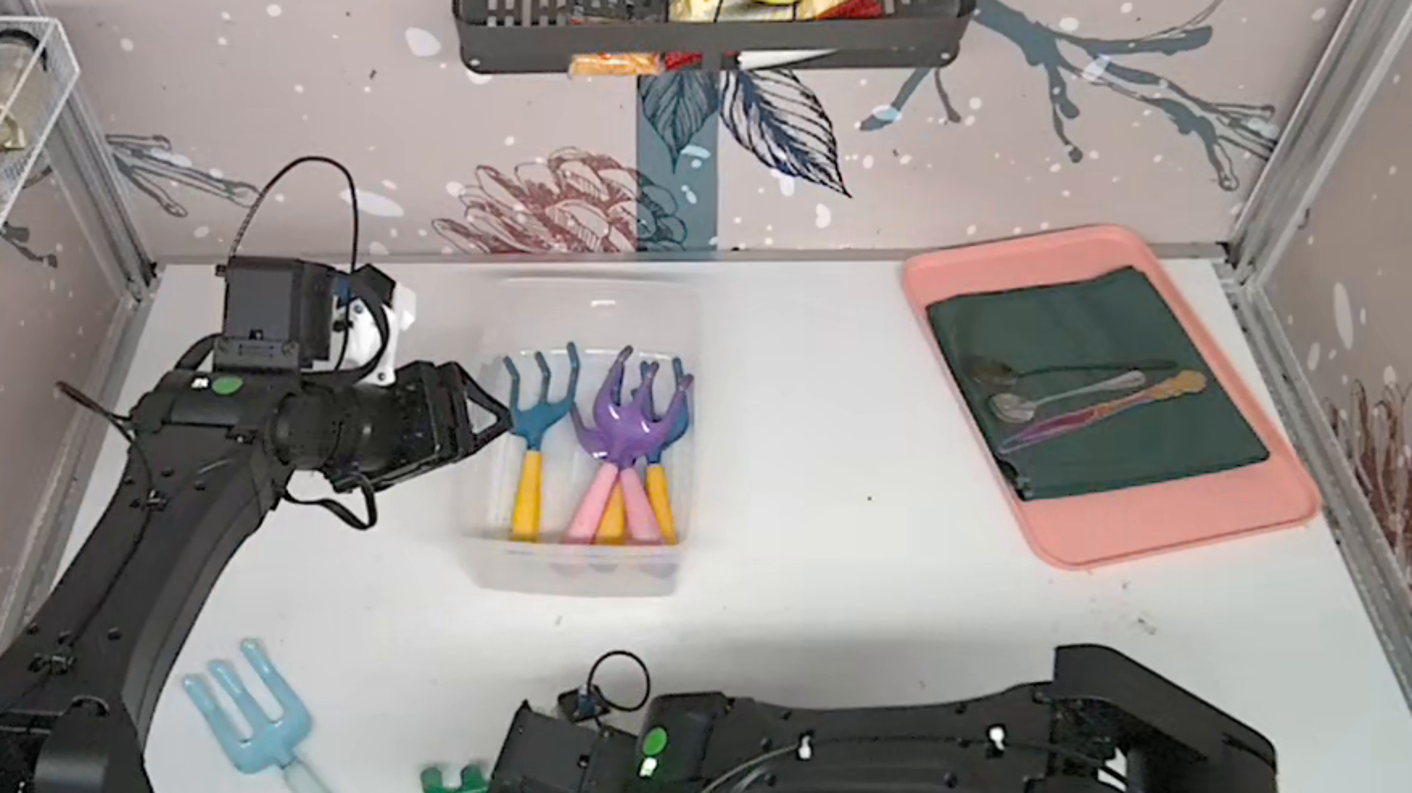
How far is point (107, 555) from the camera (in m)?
0.518
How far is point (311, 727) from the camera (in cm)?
91.1
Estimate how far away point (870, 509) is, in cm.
103.0
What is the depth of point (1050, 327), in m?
1.162
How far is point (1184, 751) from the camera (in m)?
0.492
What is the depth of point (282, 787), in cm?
87.3
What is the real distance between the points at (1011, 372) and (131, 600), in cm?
86.1
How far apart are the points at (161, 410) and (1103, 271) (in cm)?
95.3
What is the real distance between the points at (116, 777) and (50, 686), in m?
0.052
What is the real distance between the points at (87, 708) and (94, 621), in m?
0.044
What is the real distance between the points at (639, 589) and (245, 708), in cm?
32.7
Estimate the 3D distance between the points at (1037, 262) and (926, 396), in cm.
22.1
